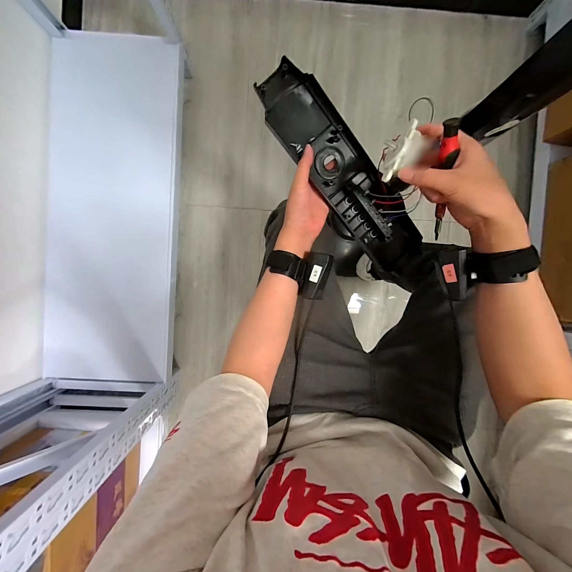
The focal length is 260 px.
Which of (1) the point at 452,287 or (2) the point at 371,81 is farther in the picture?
(2) the point at 371,81

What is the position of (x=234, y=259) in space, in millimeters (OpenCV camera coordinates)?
(-197, -101, 967)

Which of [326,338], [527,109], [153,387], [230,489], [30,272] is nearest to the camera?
[230,489]

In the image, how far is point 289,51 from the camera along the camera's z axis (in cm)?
98.4

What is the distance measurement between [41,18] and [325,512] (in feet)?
4.652

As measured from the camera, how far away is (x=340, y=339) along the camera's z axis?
1.467 feet

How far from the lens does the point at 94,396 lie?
36.42 inches

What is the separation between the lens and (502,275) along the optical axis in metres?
0.287

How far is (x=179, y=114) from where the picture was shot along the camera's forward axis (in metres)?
0.867

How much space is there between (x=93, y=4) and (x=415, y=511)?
1.710 m

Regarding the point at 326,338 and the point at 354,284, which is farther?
the point at 354,284

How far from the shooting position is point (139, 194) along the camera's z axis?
2.702 feet

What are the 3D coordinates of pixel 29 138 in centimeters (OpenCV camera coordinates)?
(-87.1, -49.9, 86.6)

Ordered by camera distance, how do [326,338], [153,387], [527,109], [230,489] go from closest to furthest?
1. [230,489]
2. [527,109]
3. [326,338]
4. [153,387]

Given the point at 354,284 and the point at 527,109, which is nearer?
the point at 527,109

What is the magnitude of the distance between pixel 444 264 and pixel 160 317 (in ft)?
2.625

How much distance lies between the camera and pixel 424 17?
3.069 ft

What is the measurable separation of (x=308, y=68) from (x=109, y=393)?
1.457m

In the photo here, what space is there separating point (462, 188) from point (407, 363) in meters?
0.305

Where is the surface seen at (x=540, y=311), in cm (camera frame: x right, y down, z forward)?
(28.6, 2.9, 28.6)

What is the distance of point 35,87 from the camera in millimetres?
845

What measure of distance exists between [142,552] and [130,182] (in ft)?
3.023

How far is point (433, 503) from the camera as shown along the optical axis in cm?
24.8
